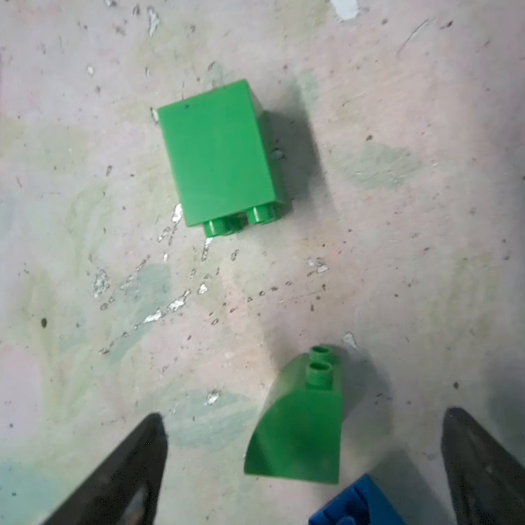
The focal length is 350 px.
Tell me the horizontal and vertical moves to align the end effector with the sloped green brick. 0 millimeters to the right, then 19 millimeters down
What's the forward offset of the sloped green brick from the fingertips along the tool axis? 10 millimeters
